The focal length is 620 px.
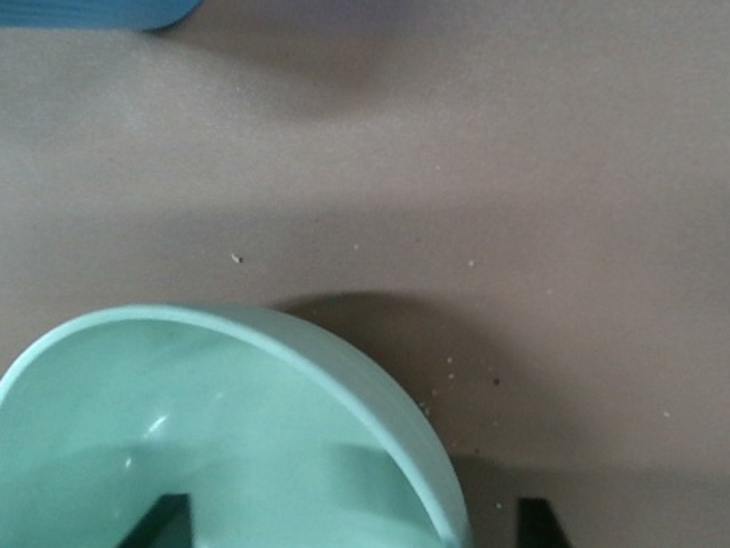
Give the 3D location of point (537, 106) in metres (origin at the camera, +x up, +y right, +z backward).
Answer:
(0.041, 0.042, -0.149)

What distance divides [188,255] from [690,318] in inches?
5.67

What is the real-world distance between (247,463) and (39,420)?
0.06 metres

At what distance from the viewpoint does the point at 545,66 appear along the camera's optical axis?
14.7cm

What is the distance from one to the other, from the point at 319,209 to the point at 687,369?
106mm

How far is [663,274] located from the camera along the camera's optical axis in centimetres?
14.7

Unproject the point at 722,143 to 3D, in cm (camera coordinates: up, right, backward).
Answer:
(3.0, 8.1, -13.6)

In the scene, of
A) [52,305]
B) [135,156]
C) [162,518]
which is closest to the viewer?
[162,518]

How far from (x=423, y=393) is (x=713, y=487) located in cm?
8.0

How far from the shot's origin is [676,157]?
0.461 feet

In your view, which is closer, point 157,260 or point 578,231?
point 578,231

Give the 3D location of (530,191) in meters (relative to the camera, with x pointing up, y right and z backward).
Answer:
(0.021, 0.042, -0.154)

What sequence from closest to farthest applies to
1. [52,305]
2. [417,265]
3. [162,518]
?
[162,518], [417,265], [52,305]

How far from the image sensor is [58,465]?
7.21 inches

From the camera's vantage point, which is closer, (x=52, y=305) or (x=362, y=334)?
(x=362, y=334)

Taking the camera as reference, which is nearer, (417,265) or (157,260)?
(417,265)

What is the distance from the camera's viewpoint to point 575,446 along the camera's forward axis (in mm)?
164

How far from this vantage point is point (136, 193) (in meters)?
0.20

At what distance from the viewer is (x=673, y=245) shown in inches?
5.69

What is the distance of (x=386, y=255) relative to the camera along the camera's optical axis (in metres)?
0.17

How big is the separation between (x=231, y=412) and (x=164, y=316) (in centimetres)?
7.2

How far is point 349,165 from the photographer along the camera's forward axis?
0.556 feet

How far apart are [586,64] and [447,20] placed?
3.6 centimetres
